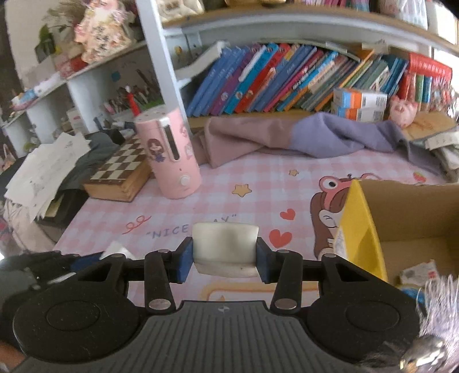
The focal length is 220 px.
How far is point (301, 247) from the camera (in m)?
0.29
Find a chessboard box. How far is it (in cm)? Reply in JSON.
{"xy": [118, 180], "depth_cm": 41.3}
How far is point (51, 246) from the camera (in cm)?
53.8
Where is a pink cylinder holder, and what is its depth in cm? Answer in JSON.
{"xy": [171, 157], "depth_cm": 34.9}
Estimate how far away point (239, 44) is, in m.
0.59
